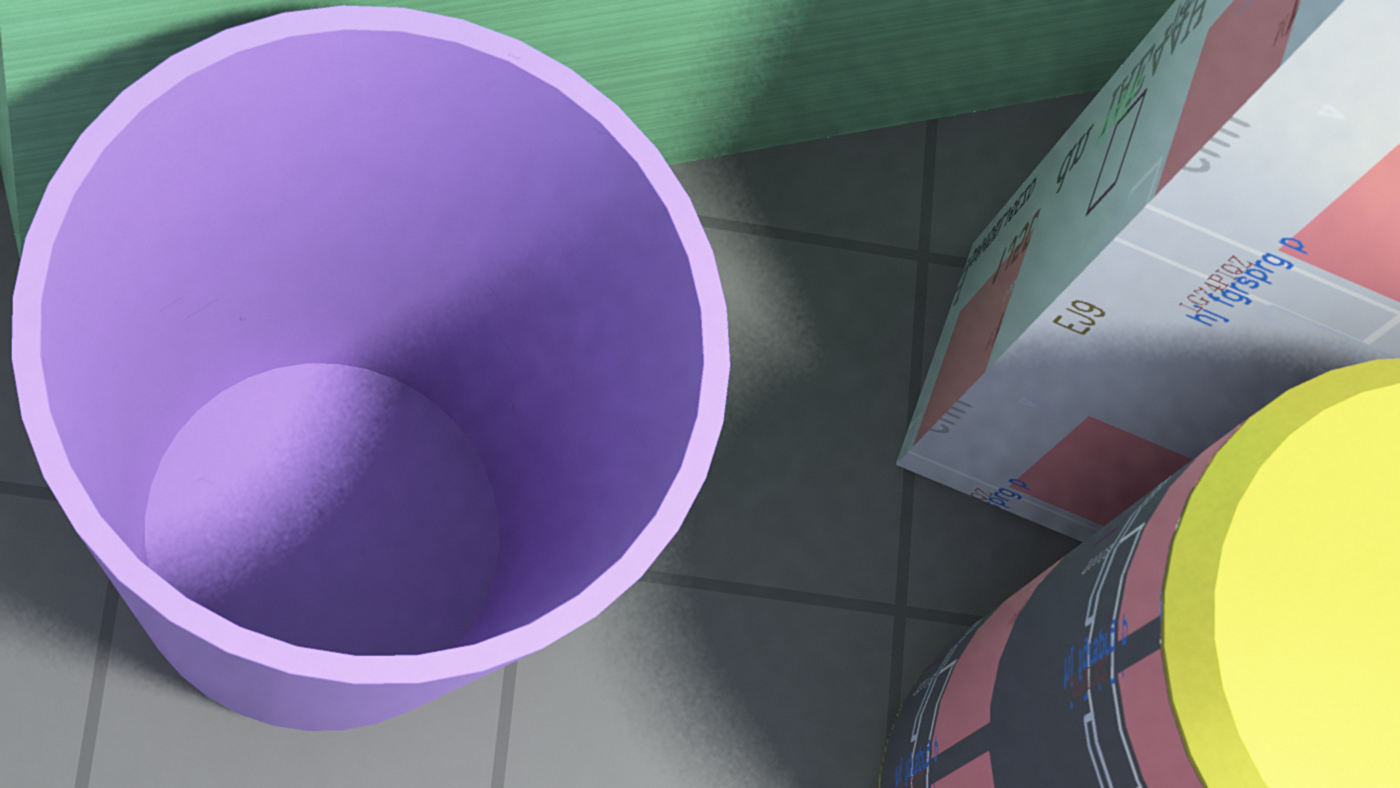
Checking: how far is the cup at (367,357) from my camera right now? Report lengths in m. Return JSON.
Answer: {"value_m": 0.390}
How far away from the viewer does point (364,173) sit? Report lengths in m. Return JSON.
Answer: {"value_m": 0.344}
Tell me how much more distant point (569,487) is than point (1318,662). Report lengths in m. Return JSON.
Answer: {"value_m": 0.077}
